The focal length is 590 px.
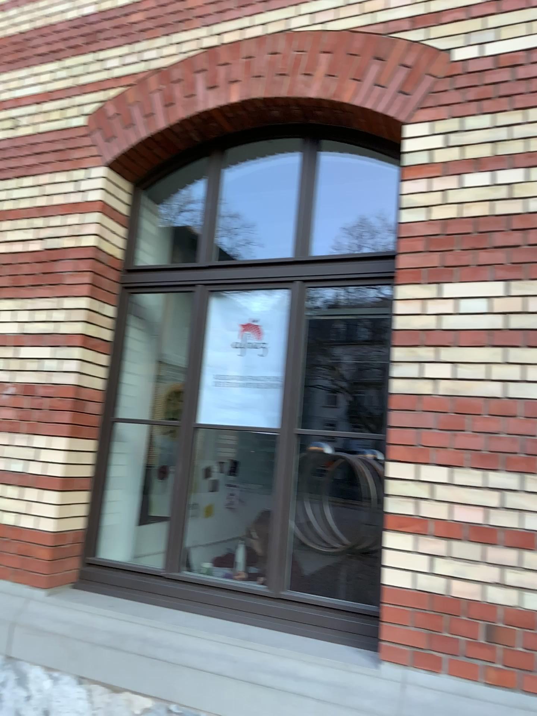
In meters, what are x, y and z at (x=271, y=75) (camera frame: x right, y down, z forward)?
(0.02, -1.43, 3.10)

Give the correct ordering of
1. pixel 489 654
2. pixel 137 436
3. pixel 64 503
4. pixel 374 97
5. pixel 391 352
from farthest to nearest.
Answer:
pixel 137 436 > pixel 64 503 > pixel 374 97 > pixel 391 352 > pixel 489 654

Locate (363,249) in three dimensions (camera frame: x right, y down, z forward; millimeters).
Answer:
(725, -765, 4477)

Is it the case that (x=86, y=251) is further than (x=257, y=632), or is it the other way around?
(x=86, y=251)

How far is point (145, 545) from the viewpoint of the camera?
4016 mm

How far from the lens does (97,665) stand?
270cm

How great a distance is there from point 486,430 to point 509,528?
14.9 inches

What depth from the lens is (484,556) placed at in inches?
90.0

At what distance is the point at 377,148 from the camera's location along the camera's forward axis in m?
3.12

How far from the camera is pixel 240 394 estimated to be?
10.5 feet

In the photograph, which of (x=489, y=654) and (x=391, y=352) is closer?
(x=489, y=654)

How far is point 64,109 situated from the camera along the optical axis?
361 centimetres

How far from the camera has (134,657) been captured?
2.66 m

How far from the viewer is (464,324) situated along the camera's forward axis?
2.48m

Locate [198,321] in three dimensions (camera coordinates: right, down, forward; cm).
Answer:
(-38, -16, 331)

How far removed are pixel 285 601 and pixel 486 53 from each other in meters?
2.66

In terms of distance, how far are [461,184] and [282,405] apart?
1.32 m

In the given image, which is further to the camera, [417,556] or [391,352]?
[391,352]

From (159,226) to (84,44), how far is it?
1366mm

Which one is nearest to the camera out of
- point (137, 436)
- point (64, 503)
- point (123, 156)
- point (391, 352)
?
point (391, 352)

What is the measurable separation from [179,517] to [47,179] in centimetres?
212

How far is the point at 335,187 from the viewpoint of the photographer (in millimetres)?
4402

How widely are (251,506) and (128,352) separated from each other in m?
1.45
